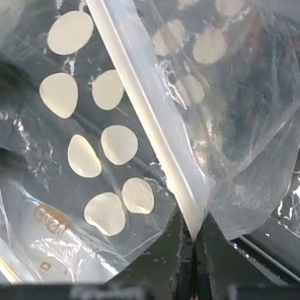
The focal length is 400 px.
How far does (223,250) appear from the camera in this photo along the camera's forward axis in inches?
3.74

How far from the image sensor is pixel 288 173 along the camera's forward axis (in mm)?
326

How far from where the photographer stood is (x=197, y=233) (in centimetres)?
11.1

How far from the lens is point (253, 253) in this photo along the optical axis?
0.36 m

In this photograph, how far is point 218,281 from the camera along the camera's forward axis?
76mm

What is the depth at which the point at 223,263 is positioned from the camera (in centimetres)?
8.8

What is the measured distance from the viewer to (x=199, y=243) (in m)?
0.10

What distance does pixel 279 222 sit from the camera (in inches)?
13.46
